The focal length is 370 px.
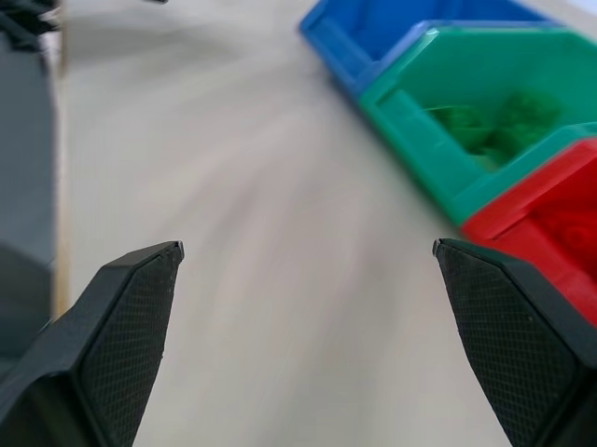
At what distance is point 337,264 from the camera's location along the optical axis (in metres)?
0.20

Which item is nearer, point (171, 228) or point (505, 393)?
point (505, 393)

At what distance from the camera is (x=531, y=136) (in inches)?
10.08

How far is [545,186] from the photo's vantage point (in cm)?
17.6

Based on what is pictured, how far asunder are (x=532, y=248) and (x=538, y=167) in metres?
0.04

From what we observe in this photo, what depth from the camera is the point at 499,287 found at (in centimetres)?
7.2

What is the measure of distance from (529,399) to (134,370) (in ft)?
0.23

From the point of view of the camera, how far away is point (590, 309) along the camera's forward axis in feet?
0.52

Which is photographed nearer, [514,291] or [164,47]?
[514,291]

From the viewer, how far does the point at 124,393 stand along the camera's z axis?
0.213 feet

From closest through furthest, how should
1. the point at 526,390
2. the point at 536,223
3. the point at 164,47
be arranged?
the point at 526,390
the point at 536,223
the point at 164,47

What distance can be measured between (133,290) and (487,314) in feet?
0.23

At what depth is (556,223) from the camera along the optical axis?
17.6 centimetres

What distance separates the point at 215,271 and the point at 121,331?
0.415 feet

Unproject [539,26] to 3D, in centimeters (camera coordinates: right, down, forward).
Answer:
(18.1, -14.4, 26.8)

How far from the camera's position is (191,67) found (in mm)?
312

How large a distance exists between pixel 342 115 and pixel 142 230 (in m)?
0.18

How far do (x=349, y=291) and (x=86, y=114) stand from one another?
214 millimetres

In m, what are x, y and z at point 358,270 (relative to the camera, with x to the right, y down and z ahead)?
(0.035, 0.026, 0.201)

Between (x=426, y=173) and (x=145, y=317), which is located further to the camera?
(x=426, y=173)

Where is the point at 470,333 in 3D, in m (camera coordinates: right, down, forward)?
(0.041, 0.026, 0.084)

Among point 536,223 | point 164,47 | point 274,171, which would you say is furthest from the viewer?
point 164,47

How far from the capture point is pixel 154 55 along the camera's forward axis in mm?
315
